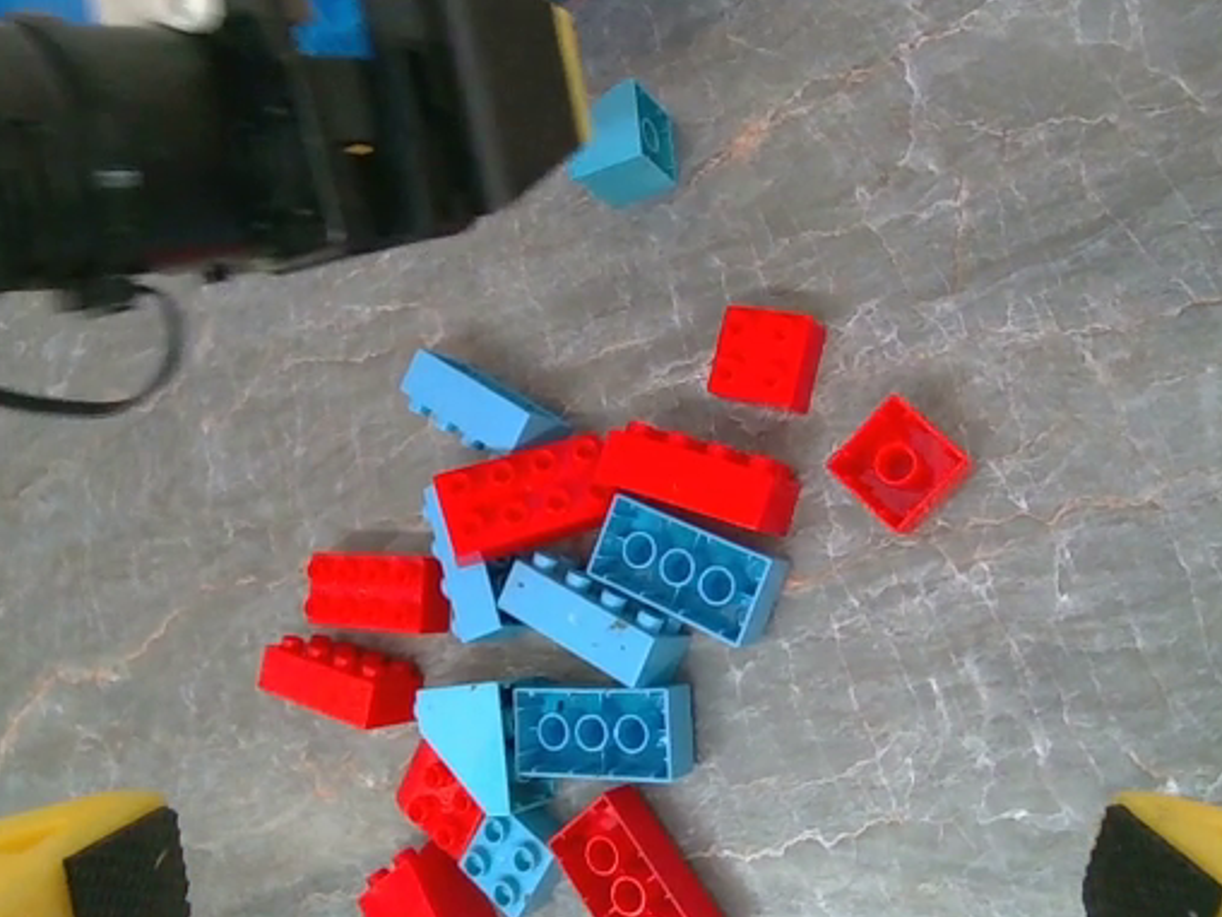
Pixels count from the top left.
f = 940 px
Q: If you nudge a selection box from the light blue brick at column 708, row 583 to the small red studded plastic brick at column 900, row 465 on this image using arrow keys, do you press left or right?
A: right
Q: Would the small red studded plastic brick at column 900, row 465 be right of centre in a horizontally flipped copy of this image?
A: no
